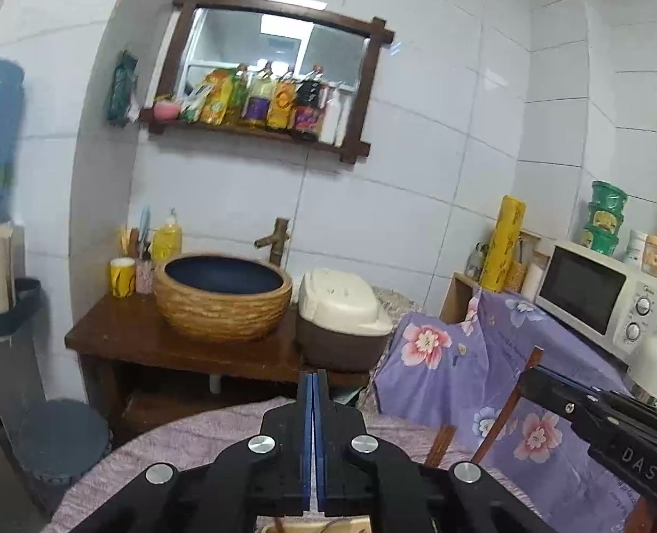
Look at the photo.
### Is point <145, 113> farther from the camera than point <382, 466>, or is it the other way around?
point <145, 113>

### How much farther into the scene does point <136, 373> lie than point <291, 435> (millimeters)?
around 779mm

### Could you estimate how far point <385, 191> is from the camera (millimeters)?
around 1170mm

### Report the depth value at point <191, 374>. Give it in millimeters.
around 1004mm

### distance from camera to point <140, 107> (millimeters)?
around 864mm

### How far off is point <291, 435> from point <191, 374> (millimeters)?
around 1078mm

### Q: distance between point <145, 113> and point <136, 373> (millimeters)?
around 844mm

